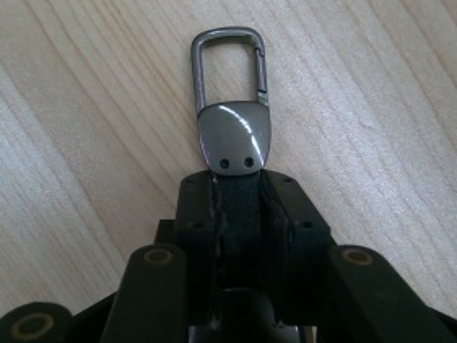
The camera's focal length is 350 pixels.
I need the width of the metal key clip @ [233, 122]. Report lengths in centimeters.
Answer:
2.2
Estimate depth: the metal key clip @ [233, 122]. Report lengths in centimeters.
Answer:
8.5
